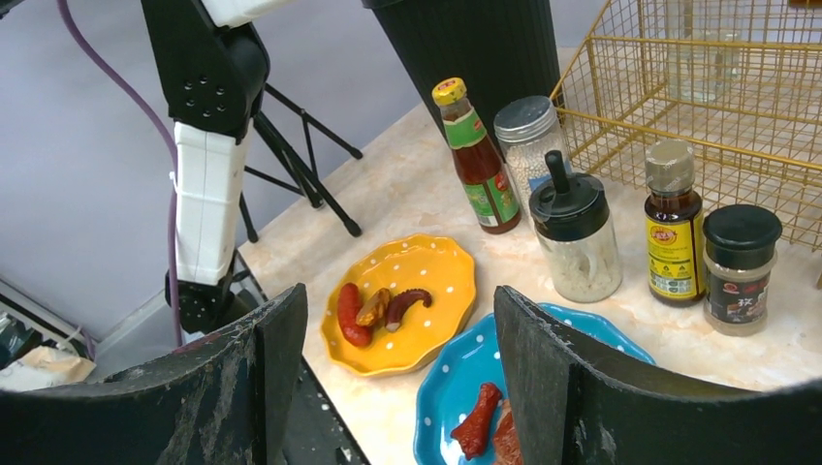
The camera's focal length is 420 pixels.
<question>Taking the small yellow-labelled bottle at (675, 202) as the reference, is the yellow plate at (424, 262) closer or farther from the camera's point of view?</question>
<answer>farther</answer>
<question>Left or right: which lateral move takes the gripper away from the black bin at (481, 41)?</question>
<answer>left</answer>
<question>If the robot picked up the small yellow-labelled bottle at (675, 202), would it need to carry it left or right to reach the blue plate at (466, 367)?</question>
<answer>left</answer>
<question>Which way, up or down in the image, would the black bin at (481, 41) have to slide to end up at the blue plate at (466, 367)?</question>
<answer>down</answer>
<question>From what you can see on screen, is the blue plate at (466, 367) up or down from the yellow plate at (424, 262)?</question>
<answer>down</answer>
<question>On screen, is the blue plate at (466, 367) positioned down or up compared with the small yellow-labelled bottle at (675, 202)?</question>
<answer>down</answer>
